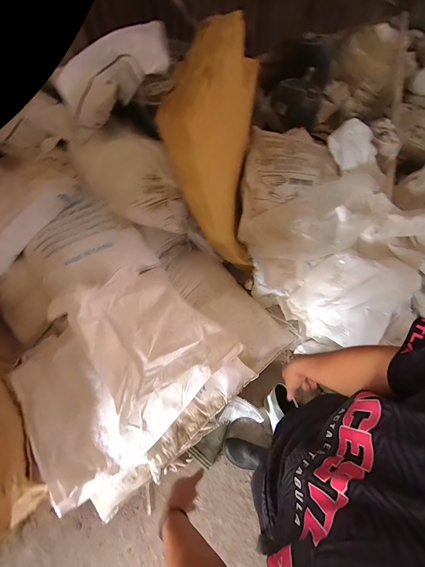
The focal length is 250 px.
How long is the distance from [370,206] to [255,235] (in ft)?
1.879

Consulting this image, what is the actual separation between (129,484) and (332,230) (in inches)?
56.66

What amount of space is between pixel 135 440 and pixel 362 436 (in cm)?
68.6

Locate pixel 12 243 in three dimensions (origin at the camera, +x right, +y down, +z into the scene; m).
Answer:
(-0.938, -0.190, 1.183)

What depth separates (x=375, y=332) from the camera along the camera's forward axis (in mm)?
1071

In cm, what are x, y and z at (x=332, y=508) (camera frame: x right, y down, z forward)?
(11.2, 21.0, 23.5)

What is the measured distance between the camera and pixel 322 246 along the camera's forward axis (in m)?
1.270

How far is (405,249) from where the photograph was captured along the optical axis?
1.113 m

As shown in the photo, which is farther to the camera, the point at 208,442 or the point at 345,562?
the point at 208,442

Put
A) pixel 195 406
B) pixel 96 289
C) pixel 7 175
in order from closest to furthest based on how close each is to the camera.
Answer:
1. pixel 96 289
2. pixel 195 406
3. pixel 7 175

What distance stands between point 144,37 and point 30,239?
0.982 m

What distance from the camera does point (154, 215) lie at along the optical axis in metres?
1.185

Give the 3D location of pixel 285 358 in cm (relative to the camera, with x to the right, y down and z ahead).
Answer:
(41.0, 41.9, 141.3)

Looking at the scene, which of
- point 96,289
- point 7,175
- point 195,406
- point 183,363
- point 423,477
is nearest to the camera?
point 423,477

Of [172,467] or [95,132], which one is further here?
[172,467]

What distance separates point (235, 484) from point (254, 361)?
563 millimetres

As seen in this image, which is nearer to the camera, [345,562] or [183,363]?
[345,562]

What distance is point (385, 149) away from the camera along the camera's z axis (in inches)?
57.44

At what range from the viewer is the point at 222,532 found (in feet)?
3.473

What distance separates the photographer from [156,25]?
0.960 meters

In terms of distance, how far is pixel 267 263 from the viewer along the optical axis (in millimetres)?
1308

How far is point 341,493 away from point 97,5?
5.996 feet

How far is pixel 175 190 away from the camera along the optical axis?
1.104 metres
